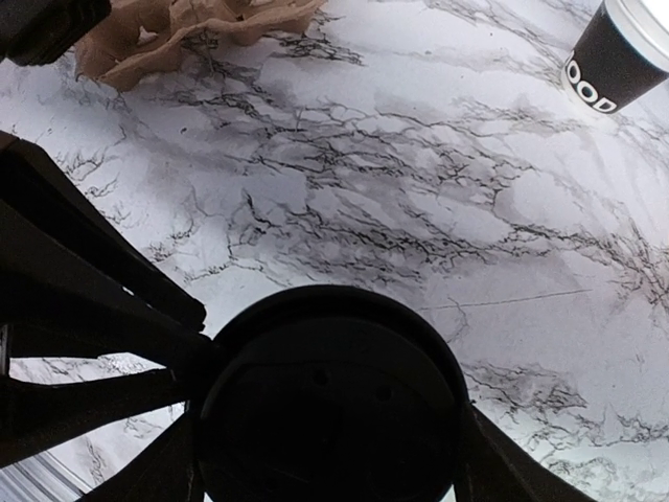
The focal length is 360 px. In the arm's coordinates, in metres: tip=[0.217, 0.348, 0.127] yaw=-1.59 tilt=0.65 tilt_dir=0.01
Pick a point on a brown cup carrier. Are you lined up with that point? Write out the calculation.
Brown cup carrier: at (136, 42)
Going straight down, the gripper lands at: (329, 430)
Offset right in the image ≈ -0.169 m
Offset up in the image ≈ 0.263 m
Image right, in the arm's axes = (cos(yaw), sin(yaw)) = (cos(-1.59), sin(-1.59)) = (-0.019, -1.000)
Image up, in the arm's axes = (-sin(yaw), cos(yaw)) = (1.000, -0.019)
Move = offset right × image right + offset up × image up = -0.169 × (-0.019, -1.000) + 0.263 × (1.000, -0.019) = (0.266, 0.164) m
New position = tip + move = (0.217, 0.348) + (0.266, 0.164) = (0.483, 0.512) m
Length of the move = √(0.266² + 0.164²) = 0.312 m
Lined up (within 0.02 m)? 0.312 ≥ 0.02, so no
